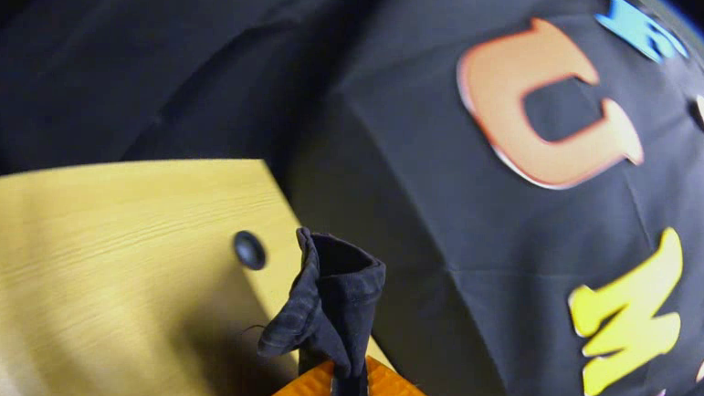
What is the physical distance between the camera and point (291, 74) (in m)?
0.443

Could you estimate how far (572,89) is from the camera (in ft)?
1.125

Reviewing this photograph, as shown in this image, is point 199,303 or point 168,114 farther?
point 168,114

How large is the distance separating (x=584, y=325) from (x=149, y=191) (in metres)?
0.662

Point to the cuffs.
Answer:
[331, 299]

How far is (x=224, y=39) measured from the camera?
411 mm

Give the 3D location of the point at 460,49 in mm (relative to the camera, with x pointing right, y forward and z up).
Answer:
(161, 378, 269)

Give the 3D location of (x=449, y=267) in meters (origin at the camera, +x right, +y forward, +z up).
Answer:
(0.145, 0.402, -0.114)

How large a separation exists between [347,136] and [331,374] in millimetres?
377

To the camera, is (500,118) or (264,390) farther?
(500,118)

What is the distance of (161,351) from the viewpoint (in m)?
0.159

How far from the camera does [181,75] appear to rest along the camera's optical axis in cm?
43.0

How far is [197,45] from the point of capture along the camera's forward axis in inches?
15.53

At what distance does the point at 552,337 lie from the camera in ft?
1.148

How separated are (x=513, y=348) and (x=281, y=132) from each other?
562mm

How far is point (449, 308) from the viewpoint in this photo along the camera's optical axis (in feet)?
1.319

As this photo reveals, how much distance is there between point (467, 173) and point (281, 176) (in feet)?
0.952
